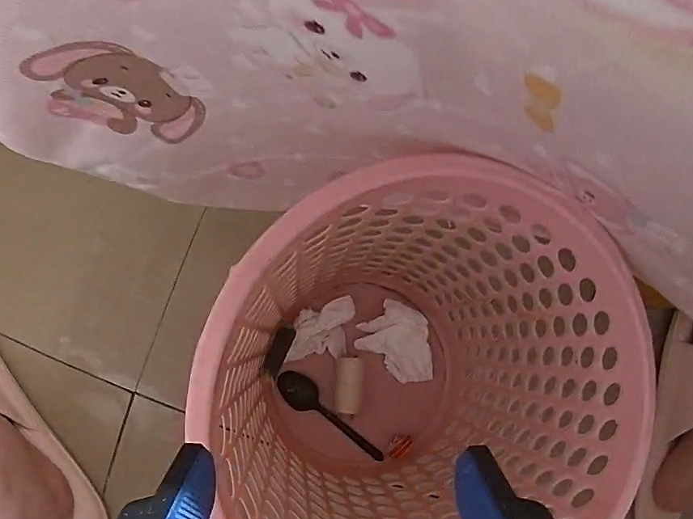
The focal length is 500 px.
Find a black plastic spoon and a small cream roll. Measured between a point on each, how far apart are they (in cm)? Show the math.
Black plastic spoon: pixel (310, 401), depth ≈ 41.7 cm
Small cream roll: pixel (350, 386), depth ≈ 41.6 cm
Offset in the image plane ≈ 3.6 cm
Depth offset = 41.7 - 41.6 = 0.1 cm
Straight-line distance = sqrt(offset in the image plane^2 + depth offset^2) = sqrt(3.6^2 + 0.1^2) = 3.6 cm
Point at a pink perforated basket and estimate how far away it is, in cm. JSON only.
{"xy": [540, 303], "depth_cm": 29.7}
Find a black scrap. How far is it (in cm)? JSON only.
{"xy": [281, 347], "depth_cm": 40.3}
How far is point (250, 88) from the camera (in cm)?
18.0
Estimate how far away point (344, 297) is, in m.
0.408
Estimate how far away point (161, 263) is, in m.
0.400
